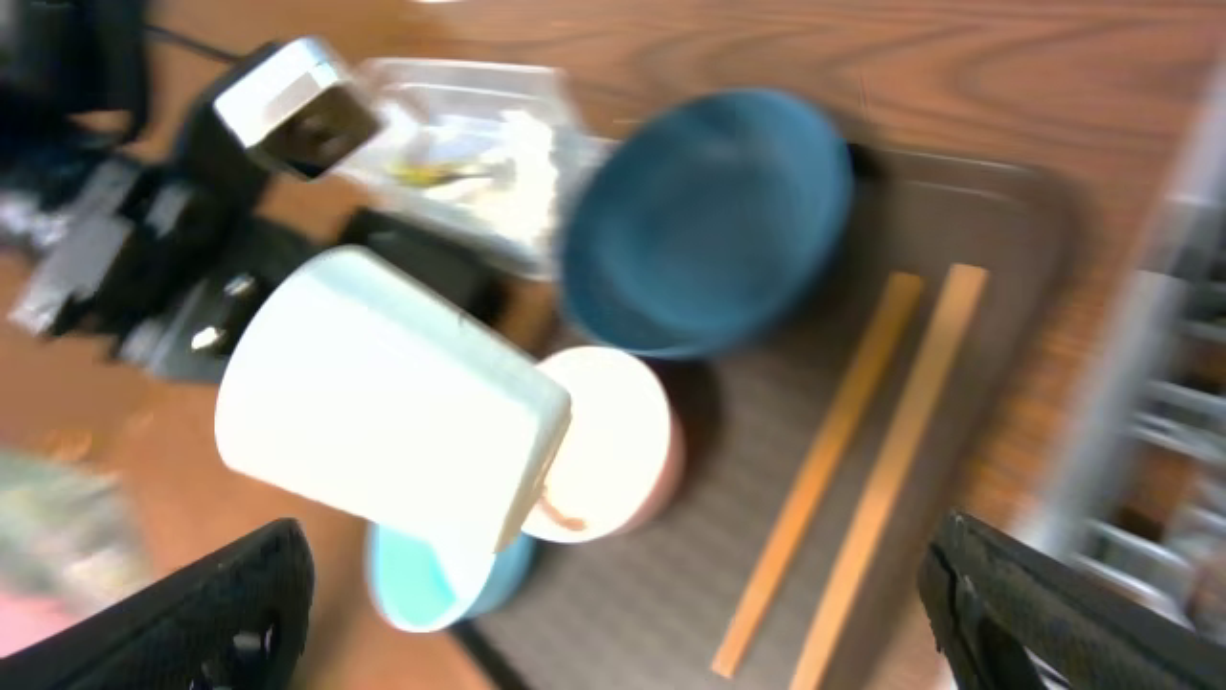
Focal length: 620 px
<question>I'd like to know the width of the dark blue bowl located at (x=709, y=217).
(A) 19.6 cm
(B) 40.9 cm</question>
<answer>(A)</answer>
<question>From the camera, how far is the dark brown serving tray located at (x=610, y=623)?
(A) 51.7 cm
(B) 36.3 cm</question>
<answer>(B)</answer>
